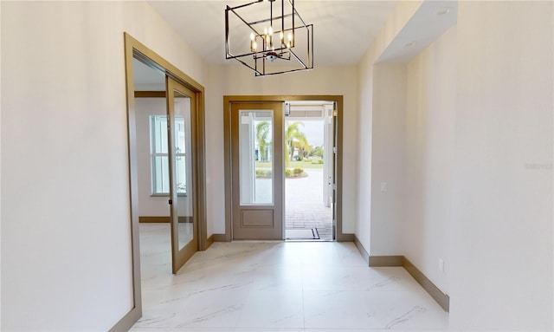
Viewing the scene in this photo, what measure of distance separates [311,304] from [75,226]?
2.08 meters

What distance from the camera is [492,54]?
46.7 inches

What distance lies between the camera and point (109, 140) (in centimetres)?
190

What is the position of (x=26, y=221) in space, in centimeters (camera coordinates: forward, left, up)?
(131, 128, -28)

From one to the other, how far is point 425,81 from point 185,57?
284 centimetres

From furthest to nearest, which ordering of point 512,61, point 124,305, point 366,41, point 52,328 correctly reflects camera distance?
point 366,41 → point 124,305 → point 52,328 → point 512,61

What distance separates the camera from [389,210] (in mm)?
3340

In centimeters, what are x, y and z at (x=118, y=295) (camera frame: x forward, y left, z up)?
(201, 125, -101)

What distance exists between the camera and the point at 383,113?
325cm

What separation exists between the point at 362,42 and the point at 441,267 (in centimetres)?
269

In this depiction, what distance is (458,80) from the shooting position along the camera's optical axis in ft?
4.78

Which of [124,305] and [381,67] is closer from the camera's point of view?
[124,305]

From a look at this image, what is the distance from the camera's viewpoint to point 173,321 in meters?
2.28

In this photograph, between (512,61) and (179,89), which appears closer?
(512,61)

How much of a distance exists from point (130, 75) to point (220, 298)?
226 cm

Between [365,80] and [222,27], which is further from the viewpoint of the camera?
[365,80]

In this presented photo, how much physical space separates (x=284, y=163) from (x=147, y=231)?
3.04m

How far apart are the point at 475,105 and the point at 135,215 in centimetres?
252

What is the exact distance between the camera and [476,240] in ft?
4.25

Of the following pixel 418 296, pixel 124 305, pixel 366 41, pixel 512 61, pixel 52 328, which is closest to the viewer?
pixel 512 61

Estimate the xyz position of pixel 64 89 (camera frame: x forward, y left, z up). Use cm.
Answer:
(152, 126, 45)

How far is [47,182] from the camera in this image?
1.42m

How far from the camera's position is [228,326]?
7.22ft
